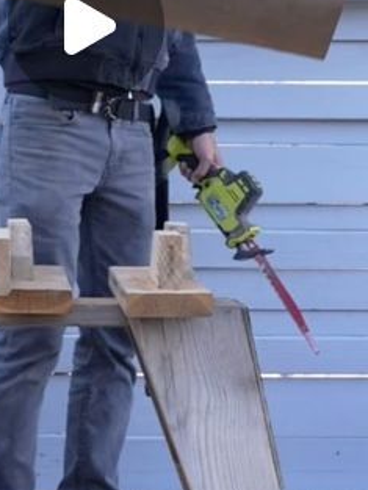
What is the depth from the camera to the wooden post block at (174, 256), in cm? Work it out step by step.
Opposite edges: (169, 223), (176, 290)
True size across the line of sight ≈ 9.8 cm
Apparent size = √((176 − 169)² + (290 − 223)²) = 67 px
Focal length ≈ 1620 px
Depth = focal length × true size / apparent size = 1620 × 9.8 / 67 = 237.0 cm
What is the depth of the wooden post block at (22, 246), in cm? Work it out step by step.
Opposite edges: (18, 218), (24, 280)
True size across the line of sight ≈ 9.3 cm
Apparent size = √((24 − 18)² + (280 − 218)²) = 62 px
Depth = focal length × true size / apparent size = 1620 × 9.3 / 62 = 243.0 cm
